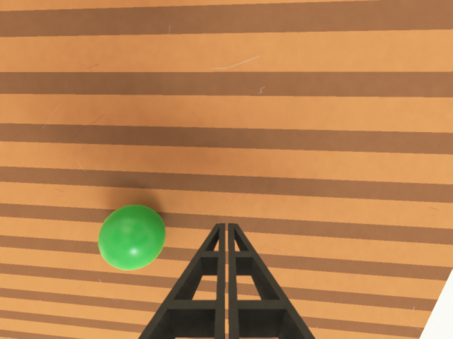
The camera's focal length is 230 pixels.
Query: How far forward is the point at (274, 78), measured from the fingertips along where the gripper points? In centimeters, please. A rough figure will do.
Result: The point at (274, 78): 4cm.
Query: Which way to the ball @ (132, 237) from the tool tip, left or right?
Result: Hmm, left.
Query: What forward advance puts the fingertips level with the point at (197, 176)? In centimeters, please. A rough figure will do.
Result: About 3cm.
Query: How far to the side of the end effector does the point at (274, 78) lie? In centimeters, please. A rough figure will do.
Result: Close to 2cm to the right.
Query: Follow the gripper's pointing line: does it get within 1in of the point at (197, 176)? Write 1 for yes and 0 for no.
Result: 1
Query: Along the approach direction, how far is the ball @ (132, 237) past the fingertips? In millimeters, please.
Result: The ball @ (132, 237) is 6mm ahead.
